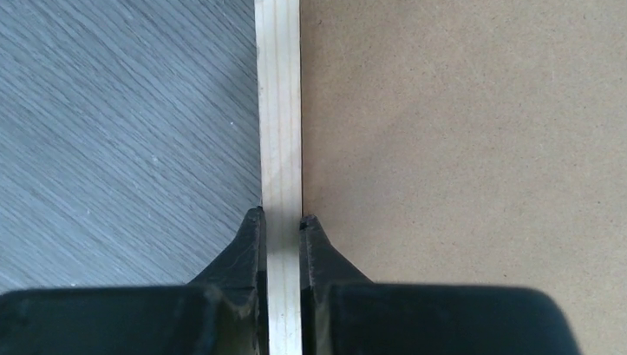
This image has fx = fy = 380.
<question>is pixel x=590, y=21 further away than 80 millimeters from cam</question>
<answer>yes</answer>
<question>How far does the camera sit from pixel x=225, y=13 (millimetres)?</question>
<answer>about 139 millimeters</answer>
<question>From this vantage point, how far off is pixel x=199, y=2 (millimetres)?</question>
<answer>about 137 millimeters</answer>
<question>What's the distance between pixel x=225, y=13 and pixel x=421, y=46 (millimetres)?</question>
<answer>about 76 millimeters</answer>
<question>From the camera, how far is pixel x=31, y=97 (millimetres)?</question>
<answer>about 143 millimeters</answer>
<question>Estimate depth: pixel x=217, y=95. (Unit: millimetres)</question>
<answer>about 148 millimeters</answer>
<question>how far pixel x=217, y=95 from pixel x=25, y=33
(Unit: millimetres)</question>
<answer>about 75 millimeters</answer>
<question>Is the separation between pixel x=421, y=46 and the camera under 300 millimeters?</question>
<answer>yes</answer>
